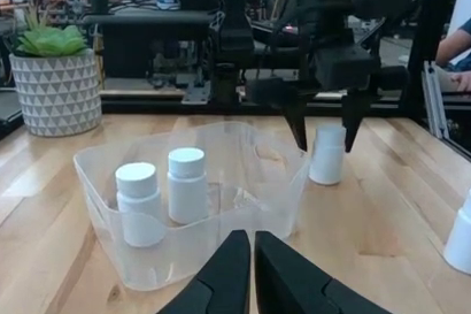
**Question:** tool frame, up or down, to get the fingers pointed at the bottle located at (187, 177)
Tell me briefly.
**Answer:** It's down.

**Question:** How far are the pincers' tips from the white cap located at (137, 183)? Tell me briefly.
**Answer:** Distance is 221 millimetres.

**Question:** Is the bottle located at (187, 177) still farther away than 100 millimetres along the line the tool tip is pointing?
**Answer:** Yes

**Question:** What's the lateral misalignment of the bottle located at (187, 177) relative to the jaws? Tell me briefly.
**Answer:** It comes to 41 millimetres to the left.

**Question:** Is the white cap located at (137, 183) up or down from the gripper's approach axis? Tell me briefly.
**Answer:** It's down.

